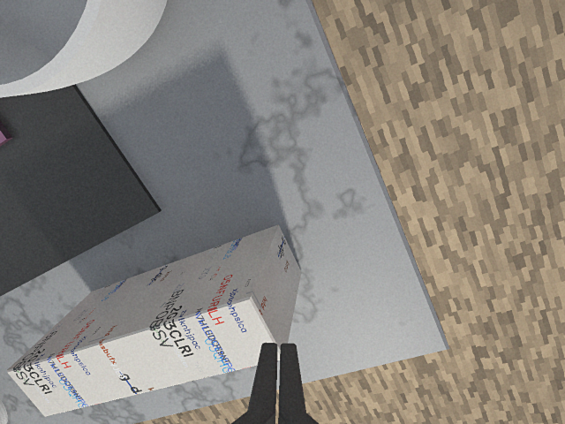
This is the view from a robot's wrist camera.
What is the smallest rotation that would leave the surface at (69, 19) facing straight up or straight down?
0°.
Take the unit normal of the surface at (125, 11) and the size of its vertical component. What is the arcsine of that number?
2°.
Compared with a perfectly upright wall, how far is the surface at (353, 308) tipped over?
90°.
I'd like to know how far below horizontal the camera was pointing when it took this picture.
66°.
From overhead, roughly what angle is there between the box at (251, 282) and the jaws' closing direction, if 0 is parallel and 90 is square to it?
26°.
